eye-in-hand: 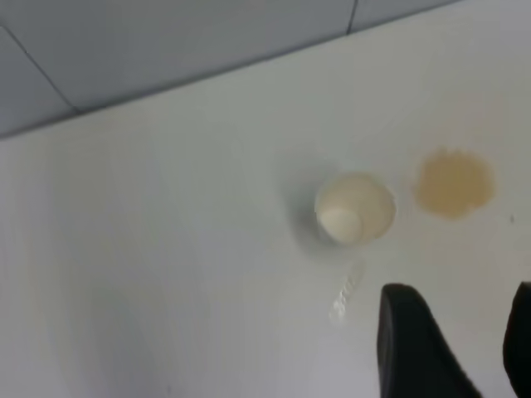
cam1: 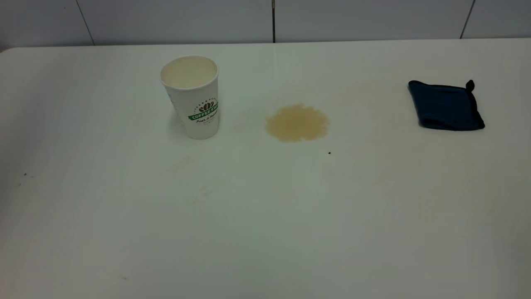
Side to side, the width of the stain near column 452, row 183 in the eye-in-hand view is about 10 cm.
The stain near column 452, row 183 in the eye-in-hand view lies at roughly 68 cm from the camera.
